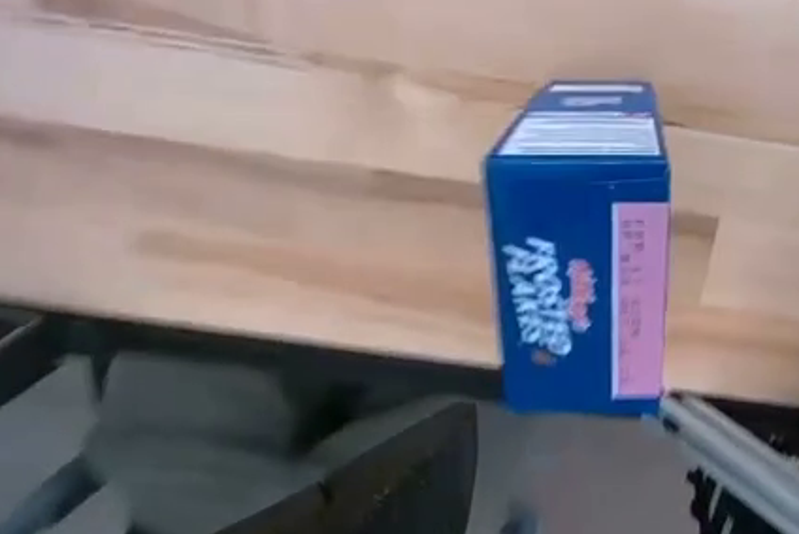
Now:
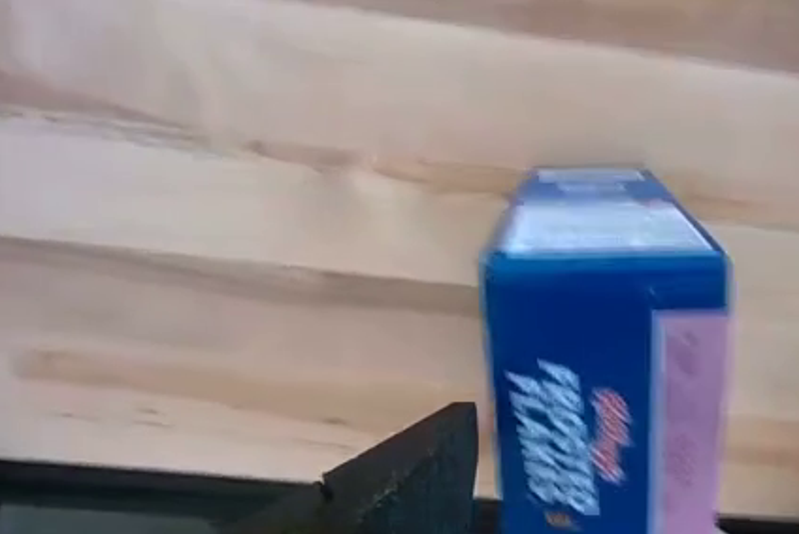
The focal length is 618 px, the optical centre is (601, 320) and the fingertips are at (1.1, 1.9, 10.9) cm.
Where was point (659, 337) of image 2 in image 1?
[615, 220]
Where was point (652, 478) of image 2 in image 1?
[613, 329]
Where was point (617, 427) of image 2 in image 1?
[586, 288]
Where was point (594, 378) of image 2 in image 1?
[569, 251]
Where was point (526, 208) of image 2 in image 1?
[528, 115]
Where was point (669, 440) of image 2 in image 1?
[623, 299]
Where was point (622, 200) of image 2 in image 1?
[612, 111]
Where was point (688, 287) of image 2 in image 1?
[640, 184]
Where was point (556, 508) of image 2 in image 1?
[540, 348]
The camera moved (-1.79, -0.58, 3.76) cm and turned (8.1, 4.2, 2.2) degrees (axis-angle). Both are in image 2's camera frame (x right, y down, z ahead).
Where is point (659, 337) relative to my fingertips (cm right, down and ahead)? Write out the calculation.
Match in image 1: (615, 220)
Lens distortion: small
Corrected for the turn = (615, 220) rotated by (-8.1, -4.2, -2.2) degrees = (568, 309)
Disparity in x = 568 - 659 = -91 px
Pixels from centre = 568 - 601 = -33 px
Depth = (focal length × move right - pixels from centre × move ahead) / disparity = (618 × (-1.79) - (-33) × 3.76) / (-91) = (-1106.22 - (-124.08)) / (-91) = -982.14 / (-91) = 10.8 cm
Right of the camera = (x - centre x) × depth / focal length = (659 - 601) × 10.8 / 618 = 1.0 cm
Down from the camera = (y - centre y) × depth / focal length = (337 - 320) × 10.8 / 618 = 0.3 cm
Offset = (right, down, depth) - fingertips = (1.0, 0.3, 10.8) - (1.1, 1.9, 10.9) = (-0.1, -1.6, -0.1) cm
If I closed now, would that point be between the fingertips? maybe
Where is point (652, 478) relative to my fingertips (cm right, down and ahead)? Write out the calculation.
Match in image 1: (613, 329)
Lens distortion: small
Corrected for the turn = (613, 329) rotated by (-8.1, -4.2, -2.2) degrees = (570, 418)
Disparity in x = 570 - 652 = -82 px
Pixels from centre = 570 - 601 = -31 px
Depth = (focal length × move right - pixels from centre × move ahead) / disparity = (618 × (-1.79) - (-31) × 3.76) / (-82) = (-1106.22 - (-116.56)) / (-82) = -989.66 / (-82) = 12.1 cm
Right of the camera = (x - centre x) × depth / focal length = (652 - 601) × 12.1 / 618 = 1.0 cm
Down from the camera = (y - centre y) × depth / focal length = (478 - 320) × 12.1 / 618 = 3.1 cm
Offset = (right, down, depth) - fingertips = (1.0, 3.1, 12.1) - (1.1, 1.9, 10.9) = (-0.1, 1.2, 1.2) cm
If I closed now, would that point be between the fingertips? maybe
